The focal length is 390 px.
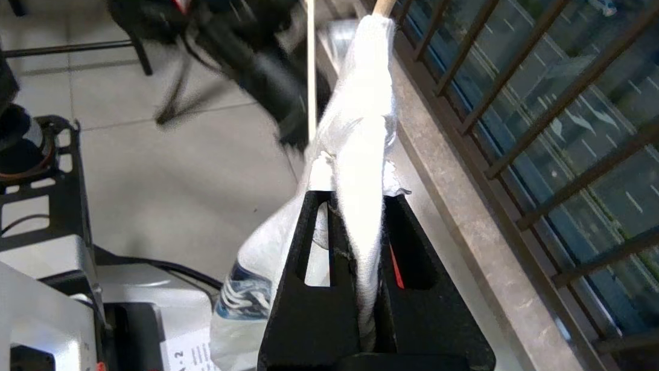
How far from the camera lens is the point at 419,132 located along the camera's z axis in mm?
999

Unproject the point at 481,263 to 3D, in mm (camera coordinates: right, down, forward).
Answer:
(312, 159, 821)

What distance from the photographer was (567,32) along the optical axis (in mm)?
698

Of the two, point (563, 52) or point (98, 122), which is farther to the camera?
point (98, 122)

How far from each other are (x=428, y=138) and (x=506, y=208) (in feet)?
0.831

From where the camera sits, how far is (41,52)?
1182 millimetres

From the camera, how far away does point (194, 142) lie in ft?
4.025

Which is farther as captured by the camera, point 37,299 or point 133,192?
point 133,192

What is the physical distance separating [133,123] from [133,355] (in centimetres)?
83.2

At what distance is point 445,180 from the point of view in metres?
0.927

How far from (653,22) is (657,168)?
0.707 feet

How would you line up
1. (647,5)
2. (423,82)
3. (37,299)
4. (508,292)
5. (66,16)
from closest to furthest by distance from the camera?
(37,299) → (647,5) → (508,292) → (423,82) → (66,16)

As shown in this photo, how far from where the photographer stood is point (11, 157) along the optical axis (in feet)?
1.729

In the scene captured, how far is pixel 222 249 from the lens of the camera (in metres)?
1.029

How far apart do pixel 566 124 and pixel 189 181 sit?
95.0cm

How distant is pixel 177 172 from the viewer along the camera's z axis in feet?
3.806

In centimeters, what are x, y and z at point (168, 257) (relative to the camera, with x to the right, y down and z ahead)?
(-41.9, 18.5, 100.7)

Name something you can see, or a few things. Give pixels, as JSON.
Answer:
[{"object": "garment", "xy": [361, 115]}]
